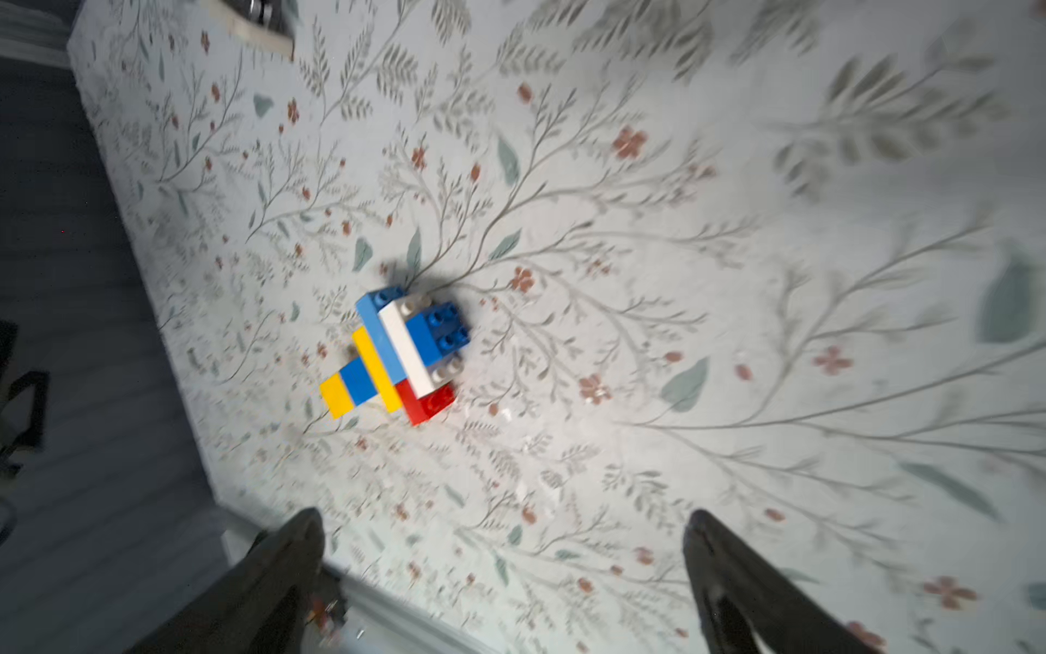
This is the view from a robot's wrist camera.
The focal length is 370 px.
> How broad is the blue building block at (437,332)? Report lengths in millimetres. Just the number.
34
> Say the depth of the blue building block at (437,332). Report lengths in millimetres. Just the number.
245
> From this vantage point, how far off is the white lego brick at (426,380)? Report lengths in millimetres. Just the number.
246
